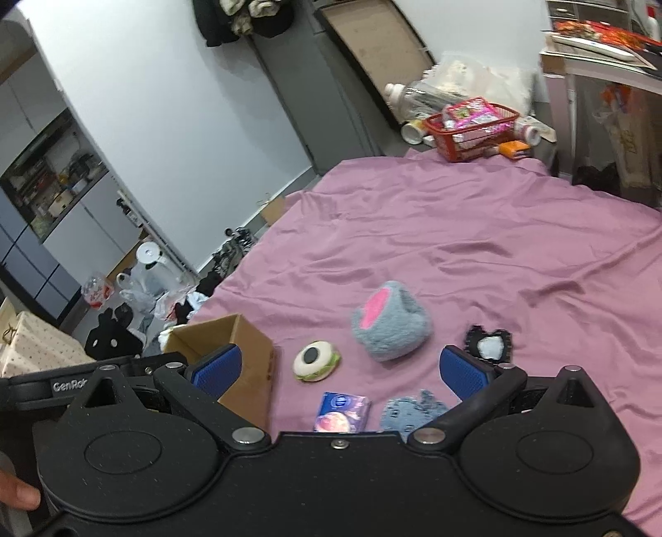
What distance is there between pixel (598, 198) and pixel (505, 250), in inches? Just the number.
8.1
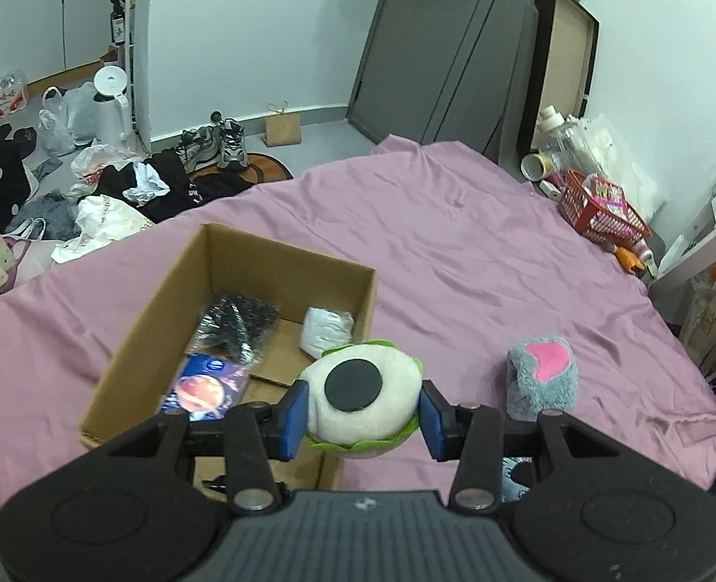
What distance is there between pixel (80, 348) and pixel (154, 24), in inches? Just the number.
43.5
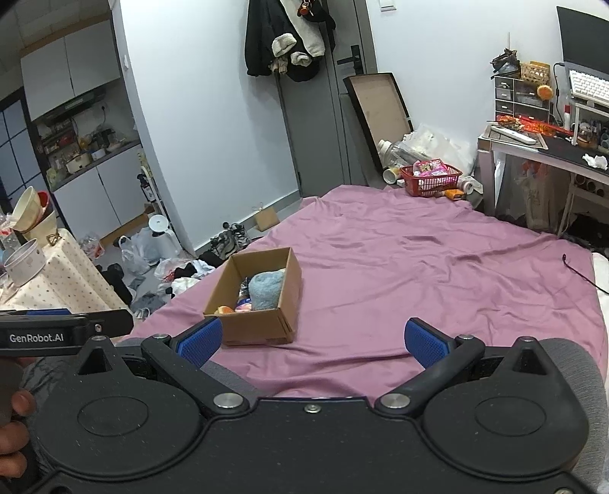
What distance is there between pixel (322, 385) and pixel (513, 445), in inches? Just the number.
16.9
